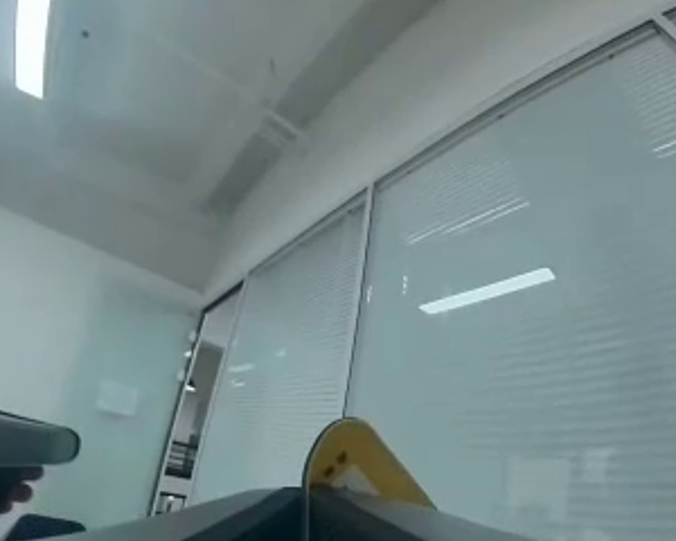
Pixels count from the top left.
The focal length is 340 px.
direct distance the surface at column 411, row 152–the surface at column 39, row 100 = 10ft
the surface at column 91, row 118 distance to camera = 7ft
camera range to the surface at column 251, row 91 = 7ft
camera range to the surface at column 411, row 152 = 4ft
